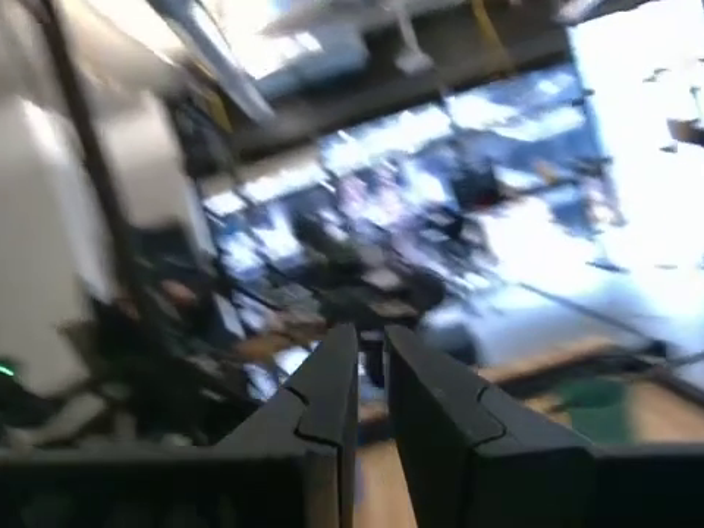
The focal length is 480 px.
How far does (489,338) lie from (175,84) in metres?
3.508

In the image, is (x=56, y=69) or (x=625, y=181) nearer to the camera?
(x=56, y=69)

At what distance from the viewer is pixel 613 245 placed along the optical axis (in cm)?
439.2

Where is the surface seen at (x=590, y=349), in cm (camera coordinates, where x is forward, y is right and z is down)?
(84.2, 41.4, 14.9)

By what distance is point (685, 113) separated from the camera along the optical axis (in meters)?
3.920

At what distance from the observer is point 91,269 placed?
368.2cm

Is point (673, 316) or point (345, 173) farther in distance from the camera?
point (345, 173)

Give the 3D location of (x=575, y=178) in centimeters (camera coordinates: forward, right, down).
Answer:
(436.4, 201.5, -77.5)

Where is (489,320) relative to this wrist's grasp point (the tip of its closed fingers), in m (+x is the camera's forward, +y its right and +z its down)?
(3.837, 1.110, 0.443)

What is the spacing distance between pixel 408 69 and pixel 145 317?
407.8cm

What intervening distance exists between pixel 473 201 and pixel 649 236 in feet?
5.195

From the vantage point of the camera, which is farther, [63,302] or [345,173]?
[345,173]

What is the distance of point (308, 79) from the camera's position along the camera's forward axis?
4.316 meters

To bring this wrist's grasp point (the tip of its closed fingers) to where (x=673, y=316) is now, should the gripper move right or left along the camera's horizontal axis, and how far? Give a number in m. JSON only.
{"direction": "right", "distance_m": 2.010}

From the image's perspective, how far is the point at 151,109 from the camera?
407.3 cm

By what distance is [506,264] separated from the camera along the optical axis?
443.7cm

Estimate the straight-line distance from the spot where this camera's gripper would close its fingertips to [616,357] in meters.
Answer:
0.819

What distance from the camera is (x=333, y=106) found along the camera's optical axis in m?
4.344

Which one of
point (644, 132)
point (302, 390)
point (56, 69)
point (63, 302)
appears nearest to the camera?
point (302, 390)

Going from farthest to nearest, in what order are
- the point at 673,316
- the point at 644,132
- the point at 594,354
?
the point at 644,132
the point at 673,316
the point at 594,354

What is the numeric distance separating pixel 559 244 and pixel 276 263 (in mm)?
2572

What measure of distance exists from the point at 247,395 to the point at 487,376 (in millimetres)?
433

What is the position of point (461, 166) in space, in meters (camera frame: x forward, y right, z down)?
(4.381, 0.989, -0.888)

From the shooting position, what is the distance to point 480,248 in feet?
14.525

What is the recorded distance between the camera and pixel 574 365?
0.813 metres

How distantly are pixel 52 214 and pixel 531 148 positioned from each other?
411.2 cm

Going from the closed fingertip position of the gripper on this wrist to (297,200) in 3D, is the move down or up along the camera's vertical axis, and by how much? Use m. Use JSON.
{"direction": "up", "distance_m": 0.606}
